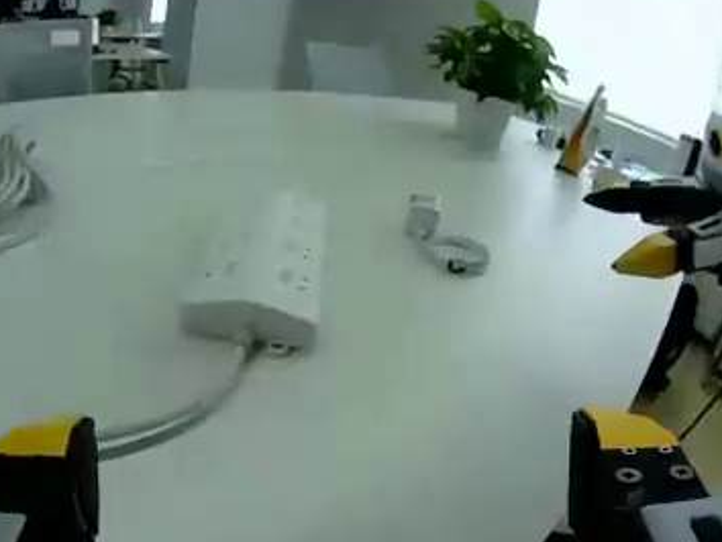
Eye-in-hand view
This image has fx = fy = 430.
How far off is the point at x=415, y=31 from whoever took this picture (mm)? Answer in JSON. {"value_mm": 2628}
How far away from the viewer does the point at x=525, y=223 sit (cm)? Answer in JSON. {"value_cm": 58.1}
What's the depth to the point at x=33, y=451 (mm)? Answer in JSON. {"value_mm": 72}
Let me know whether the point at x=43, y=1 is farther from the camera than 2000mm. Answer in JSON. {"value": true}
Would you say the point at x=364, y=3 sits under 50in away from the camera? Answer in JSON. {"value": false}
